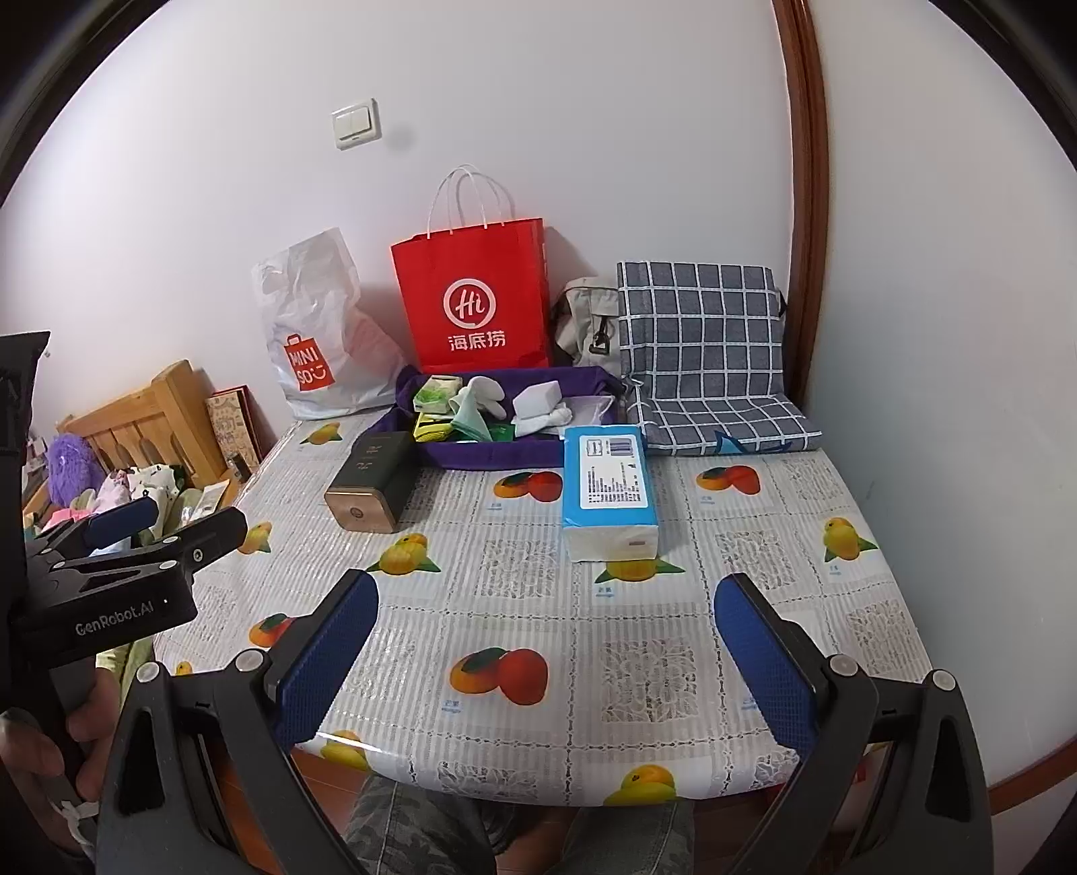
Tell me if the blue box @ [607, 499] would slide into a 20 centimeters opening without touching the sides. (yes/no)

yes

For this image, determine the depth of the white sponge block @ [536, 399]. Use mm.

Its depth is about 577 millimeters.

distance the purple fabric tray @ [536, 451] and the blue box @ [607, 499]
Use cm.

approx 15.0 centimeters

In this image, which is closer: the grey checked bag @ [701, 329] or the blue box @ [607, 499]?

The closer one is the blue box.

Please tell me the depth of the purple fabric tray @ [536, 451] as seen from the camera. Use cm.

That's 51.7 centimeters.

